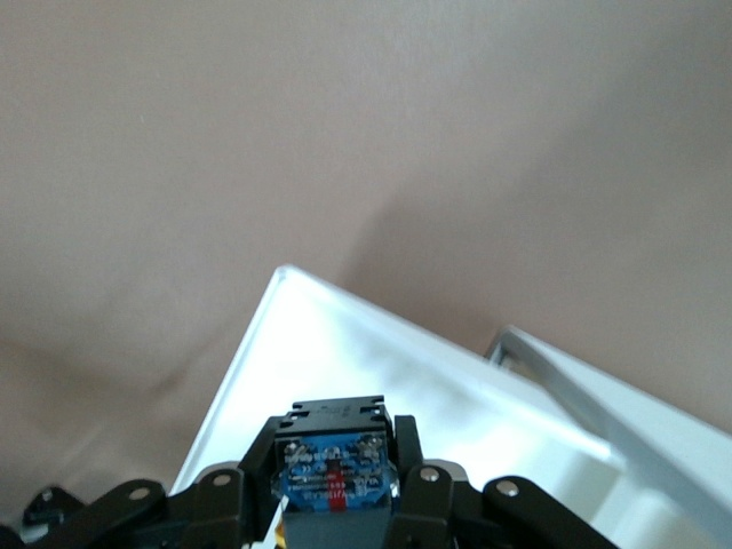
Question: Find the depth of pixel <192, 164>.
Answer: 0.281 metres.

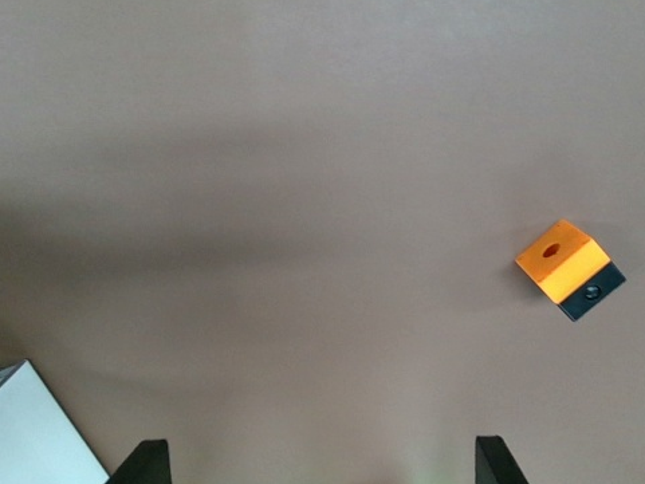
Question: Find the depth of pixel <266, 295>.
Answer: 0.607 metres.

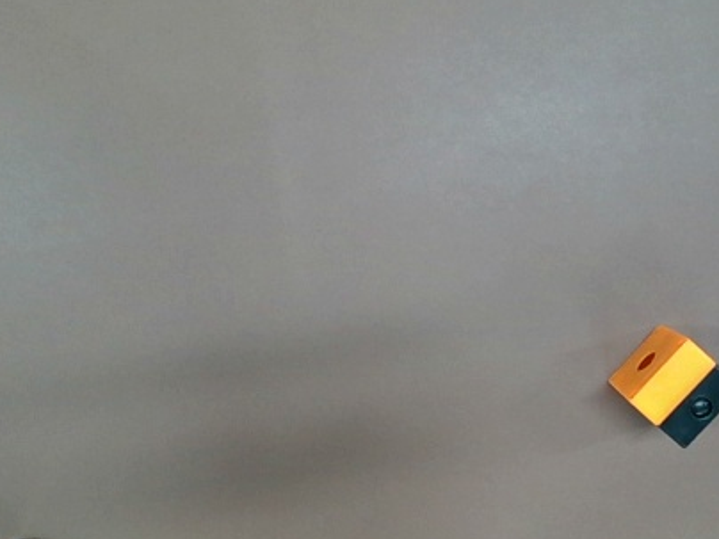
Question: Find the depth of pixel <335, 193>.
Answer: 0.629 metres.

